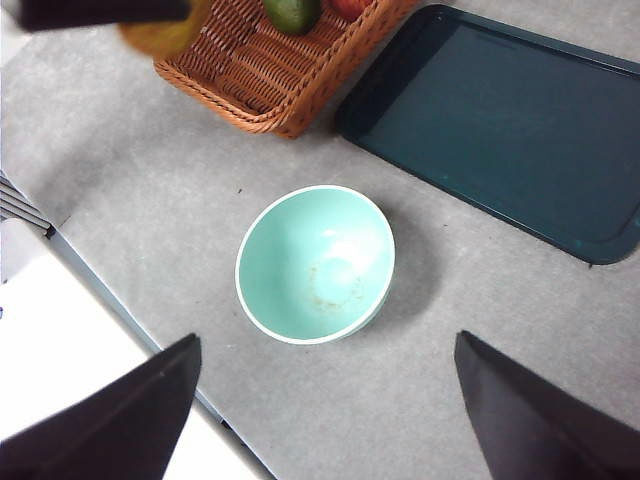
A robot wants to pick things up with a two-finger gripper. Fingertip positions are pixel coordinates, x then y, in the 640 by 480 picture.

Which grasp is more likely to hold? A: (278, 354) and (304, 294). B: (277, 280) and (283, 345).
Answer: A

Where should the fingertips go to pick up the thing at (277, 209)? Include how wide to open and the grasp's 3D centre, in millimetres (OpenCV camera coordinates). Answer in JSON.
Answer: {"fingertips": [[368, 261], [430, 262]], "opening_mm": 45, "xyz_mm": [50, 16, 320]}

